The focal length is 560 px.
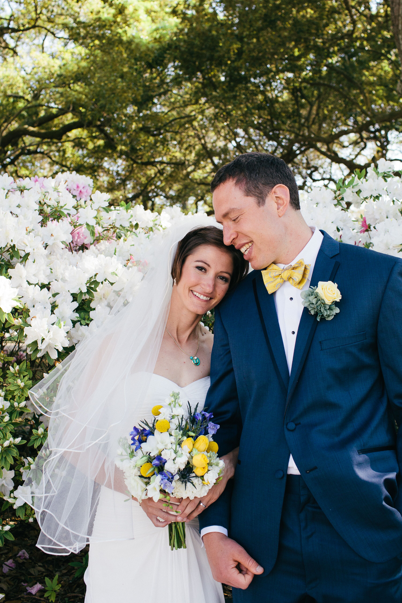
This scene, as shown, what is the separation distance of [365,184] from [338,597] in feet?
7.96

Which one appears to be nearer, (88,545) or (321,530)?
(321,530)

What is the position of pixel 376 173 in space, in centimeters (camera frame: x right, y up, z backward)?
(118, 86, -373)

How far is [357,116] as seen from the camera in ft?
46.0

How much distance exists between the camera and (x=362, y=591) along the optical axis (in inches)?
79.9

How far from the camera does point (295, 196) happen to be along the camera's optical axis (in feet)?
8.10

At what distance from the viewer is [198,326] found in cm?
318

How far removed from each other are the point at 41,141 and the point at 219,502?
14375 millimetres

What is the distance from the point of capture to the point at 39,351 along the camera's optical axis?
110 inches

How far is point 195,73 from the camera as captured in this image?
12.7 meters

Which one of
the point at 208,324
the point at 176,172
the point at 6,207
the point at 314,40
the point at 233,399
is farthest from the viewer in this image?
the point at 176,172

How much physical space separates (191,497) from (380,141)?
42.7 ft

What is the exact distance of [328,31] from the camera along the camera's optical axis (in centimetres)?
1212

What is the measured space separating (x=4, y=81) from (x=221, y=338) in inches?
553

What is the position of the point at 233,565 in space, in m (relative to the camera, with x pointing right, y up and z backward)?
(0.13, -1.01, -2.21)

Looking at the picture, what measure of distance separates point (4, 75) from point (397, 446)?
48.7 feet

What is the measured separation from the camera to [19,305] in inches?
108

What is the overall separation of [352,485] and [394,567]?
0.33 metres

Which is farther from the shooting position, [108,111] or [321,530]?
[108,111]

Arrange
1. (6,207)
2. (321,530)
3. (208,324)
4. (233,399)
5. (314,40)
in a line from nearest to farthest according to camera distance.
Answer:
(321,530) < (233,399) < (6,207) < (208,324) < (314,40)

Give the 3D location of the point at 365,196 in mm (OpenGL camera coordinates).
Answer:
(1054, 677, -3585)

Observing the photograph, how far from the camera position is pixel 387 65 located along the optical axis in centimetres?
1397
